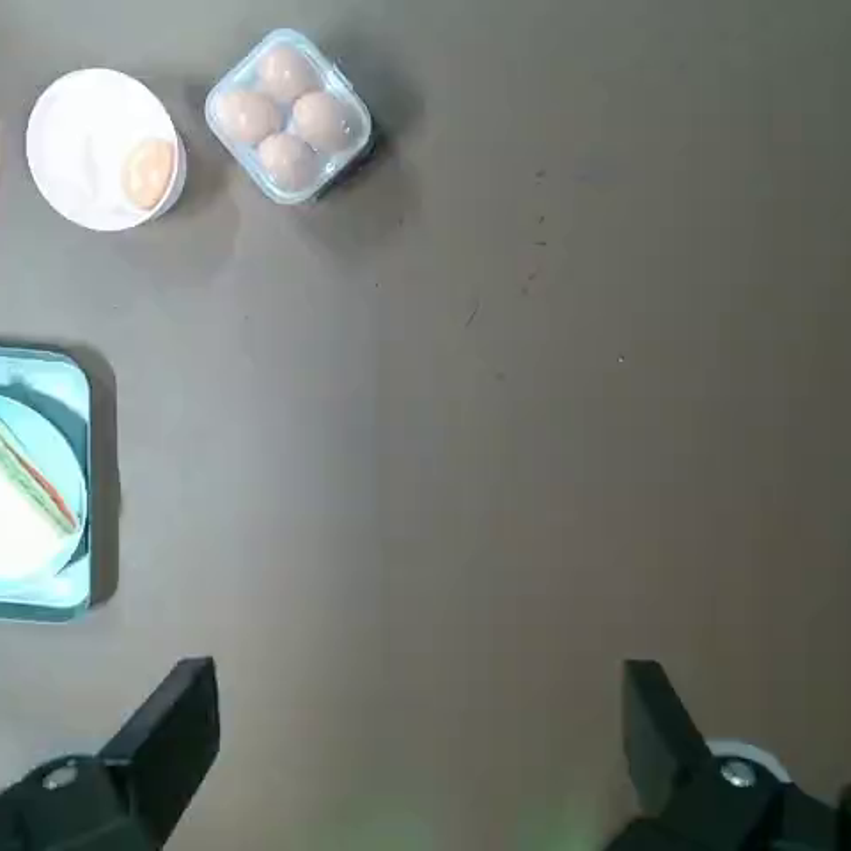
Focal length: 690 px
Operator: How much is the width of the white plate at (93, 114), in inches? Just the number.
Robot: 4.6
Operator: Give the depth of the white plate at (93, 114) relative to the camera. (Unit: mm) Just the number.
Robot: 547
